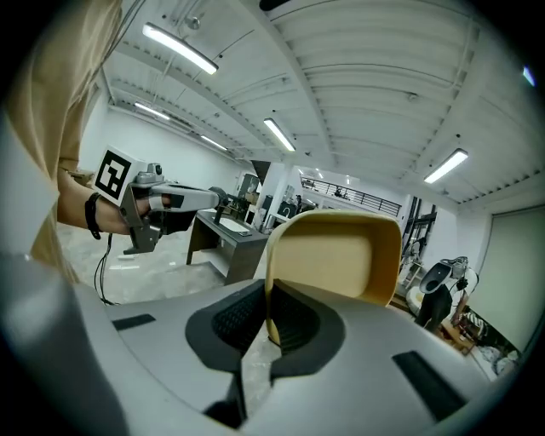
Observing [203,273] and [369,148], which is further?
[369,148]

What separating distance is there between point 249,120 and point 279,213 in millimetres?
2958

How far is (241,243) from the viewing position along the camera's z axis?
1052 mm

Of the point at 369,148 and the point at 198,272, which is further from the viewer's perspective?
the point at 369,148

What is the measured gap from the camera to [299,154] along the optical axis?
387.1 centimetres

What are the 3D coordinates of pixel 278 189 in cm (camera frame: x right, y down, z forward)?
(23.4, -95.6, 436.7)

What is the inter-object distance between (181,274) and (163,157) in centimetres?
524.5

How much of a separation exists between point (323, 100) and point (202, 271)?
3.006 metres

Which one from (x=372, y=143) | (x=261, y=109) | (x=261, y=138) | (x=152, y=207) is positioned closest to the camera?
(x=152, y=207)

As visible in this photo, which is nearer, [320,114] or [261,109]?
[320,114]

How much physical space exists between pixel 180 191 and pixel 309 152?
3.293 metres

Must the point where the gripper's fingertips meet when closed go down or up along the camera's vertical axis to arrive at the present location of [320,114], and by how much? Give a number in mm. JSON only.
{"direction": "up", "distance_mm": 1807}

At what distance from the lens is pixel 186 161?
4699mm

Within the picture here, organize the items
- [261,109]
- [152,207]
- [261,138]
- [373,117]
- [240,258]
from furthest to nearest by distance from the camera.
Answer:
[261,138], [261,109], [373,117], [240,258], [152,207]

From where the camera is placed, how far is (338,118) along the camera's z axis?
1.744 metres

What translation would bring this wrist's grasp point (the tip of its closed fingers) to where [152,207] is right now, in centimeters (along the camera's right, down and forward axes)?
(-16.1, -6.7, 3.5)

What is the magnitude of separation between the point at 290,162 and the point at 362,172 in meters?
2.304

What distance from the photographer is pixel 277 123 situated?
8.394ft

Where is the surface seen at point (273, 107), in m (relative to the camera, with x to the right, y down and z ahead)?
(0.033, -2.119, 2.052)

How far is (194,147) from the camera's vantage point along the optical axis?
4.709 metres

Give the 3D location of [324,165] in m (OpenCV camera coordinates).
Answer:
(1.605, -1.596, 3.672)

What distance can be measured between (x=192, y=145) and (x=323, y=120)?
17.358 ft

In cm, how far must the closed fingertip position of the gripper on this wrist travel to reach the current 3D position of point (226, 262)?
163.3

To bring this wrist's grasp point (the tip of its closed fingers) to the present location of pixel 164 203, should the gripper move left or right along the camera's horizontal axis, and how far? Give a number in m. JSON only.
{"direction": "left", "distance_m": 0.142}

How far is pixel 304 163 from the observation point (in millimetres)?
4006

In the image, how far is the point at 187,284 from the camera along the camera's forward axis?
1175mm

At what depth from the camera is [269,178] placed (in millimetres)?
4954
